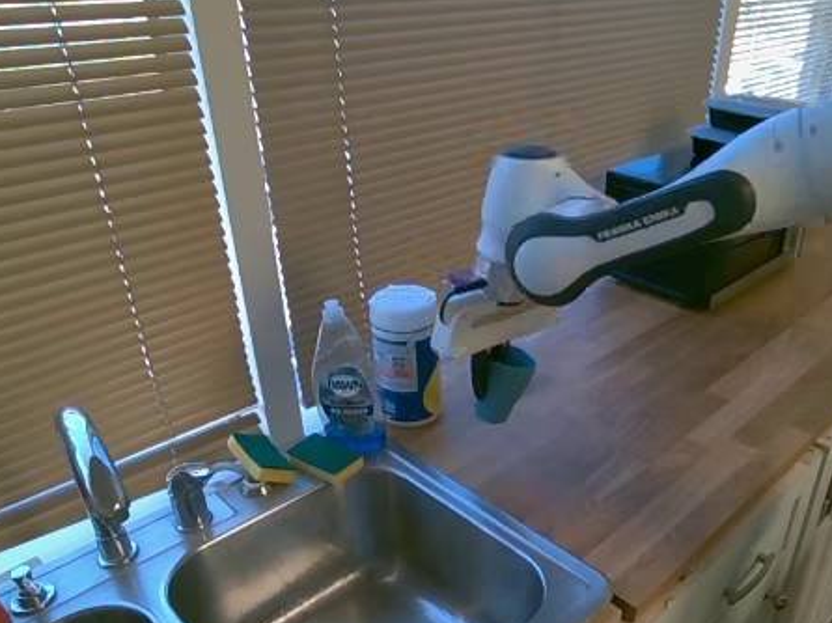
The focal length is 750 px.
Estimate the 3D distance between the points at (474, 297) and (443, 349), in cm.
7.6
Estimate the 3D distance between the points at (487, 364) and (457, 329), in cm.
11.0
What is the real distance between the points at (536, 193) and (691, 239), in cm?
20.6
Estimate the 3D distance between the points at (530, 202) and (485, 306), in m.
0.143
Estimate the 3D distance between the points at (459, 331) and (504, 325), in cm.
8.3
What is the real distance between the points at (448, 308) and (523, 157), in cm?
19.6
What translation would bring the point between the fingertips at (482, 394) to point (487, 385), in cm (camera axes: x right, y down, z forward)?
0.7, -1.3, -2.2
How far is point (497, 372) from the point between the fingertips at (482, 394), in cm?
4.3
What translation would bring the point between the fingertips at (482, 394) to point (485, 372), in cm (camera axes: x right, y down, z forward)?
0.4, -3.1, -4.1
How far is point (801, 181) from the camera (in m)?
0.694
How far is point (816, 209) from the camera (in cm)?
71.3
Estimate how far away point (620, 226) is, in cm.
74.4
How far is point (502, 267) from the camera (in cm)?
90.9
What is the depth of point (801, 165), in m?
0.689
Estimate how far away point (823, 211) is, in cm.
71.7
